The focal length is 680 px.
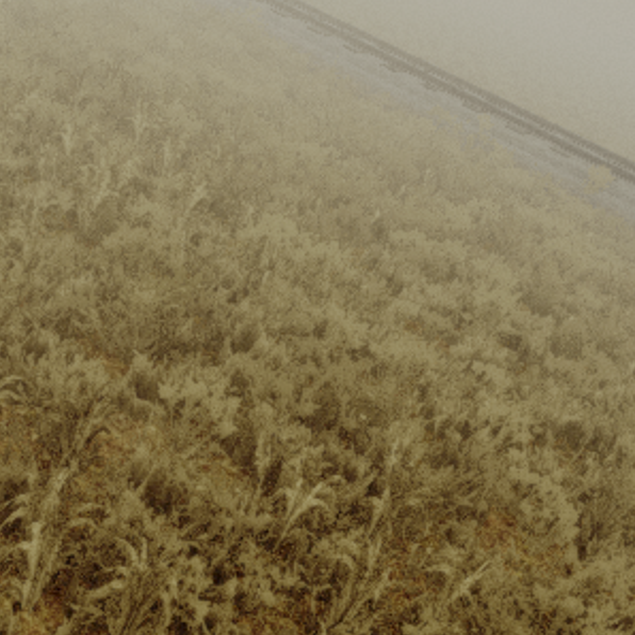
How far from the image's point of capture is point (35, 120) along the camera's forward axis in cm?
697

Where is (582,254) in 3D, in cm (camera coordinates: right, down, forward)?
(367, -92, 939)

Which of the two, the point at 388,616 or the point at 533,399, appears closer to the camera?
the point at 388,616

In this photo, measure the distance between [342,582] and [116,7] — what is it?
1084cm

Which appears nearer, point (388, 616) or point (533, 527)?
point (388, 616)

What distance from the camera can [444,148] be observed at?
12.0 m

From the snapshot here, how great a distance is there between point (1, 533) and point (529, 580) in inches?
134

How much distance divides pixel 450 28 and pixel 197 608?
1227 inches

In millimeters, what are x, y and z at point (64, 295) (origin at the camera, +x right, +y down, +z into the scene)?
(-1922, -198, 5196)

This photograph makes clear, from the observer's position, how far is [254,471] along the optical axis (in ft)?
15.2

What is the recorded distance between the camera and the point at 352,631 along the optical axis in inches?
156

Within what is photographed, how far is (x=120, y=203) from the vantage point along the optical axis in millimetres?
6622

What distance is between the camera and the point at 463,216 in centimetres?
908

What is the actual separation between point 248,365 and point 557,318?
199 inches

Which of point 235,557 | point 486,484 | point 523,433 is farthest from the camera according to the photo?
point 523,433

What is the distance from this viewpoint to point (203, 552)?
3.98 m

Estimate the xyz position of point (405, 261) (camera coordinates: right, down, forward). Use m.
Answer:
(1.03, -0.69, 7.88)

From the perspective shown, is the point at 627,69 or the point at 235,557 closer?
the point at 235,557

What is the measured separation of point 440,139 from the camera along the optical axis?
12276 mm

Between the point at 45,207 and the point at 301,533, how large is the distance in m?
3.87

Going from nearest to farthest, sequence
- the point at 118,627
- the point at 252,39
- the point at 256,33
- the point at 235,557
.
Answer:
the point at 118,627, the point at 235,557, the point at 252,39, the point at 256,33

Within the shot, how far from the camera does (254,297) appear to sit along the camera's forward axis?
5.95 m

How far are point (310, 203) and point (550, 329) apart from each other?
3170mm
